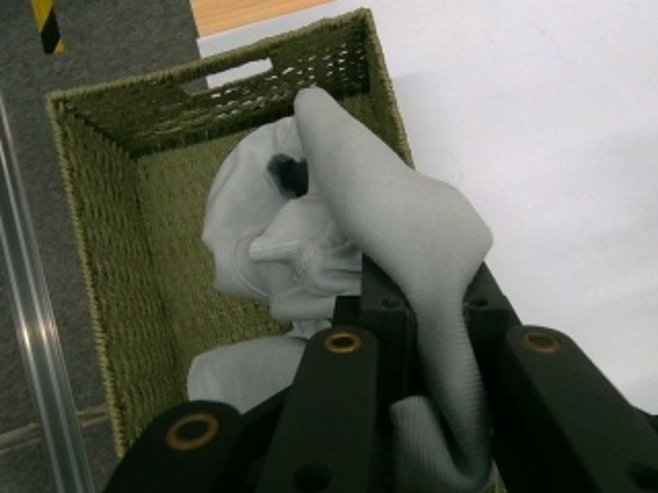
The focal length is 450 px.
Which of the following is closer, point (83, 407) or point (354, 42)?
point (354, 42)

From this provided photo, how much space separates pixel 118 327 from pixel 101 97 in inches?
7.20

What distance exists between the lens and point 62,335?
115.8 centimetres

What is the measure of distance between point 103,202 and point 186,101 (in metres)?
0.111

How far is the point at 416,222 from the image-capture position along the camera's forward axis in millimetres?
92

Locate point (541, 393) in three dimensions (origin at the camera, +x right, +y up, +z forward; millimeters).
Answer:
(29, -20, 59)

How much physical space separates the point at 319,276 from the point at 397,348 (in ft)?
0.175

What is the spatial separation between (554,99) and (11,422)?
53.68 inches

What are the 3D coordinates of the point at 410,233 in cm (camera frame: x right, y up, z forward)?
(1.7, 0.3, 9.1)

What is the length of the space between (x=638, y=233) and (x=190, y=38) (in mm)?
1138

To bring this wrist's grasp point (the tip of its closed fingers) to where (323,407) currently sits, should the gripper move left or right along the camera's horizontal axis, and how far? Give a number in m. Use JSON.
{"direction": "left", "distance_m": 0.021}

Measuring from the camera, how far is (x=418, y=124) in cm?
44.9

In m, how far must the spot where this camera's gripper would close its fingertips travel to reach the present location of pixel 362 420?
0.059

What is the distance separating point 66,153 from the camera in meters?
0.357

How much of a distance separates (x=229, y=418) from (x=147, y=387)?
35.0 cm

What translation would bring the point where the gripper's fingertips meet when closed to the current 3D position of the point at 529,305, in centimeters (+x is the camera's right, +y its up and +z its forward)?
(17.7, -5.0, 30.9)

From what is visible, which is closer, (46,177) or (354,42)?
(354,42)

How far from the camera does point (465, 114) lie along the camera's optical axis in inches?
17.53

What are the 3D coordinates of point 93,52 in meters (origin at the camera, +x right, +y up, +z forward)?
(-0.599, 0.499, 1.199)

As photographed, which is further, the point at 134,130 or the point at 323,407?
the point at 134,130

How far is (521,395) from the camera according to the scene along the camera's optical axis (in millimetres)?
64

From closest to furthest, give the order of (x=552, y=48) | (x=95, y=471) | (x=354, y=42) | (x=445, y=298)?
(x=445, y=298) < (x=354, y=42) < (x=552, y=48) < (x=95, y=471)

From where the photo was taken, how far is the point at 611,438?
5.0 centimetres

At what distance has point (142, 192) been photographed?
18.15 inches

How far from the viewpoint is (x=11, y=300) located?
3.831ft

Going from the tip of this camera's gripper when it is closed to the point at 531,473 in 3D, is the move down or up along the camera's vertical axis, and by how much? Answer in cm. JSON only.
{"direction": "down", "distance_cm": 2.6}

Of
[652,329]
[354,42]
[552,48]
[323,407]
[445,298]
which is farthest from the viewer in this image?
[552,48]
